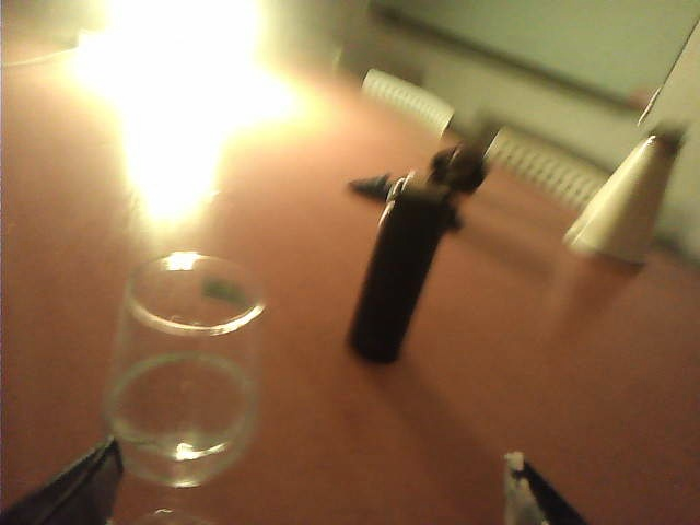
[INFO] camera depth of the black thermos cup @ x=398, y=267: 48.9 centimetres
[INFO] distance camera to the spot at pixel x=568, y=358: 64.1 centimetres
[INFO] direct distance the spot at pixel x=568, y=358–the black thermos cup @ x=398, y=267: 29.9 centimetres
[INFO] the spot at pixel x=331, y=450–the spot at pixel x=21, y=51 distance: 136.9 centimetres
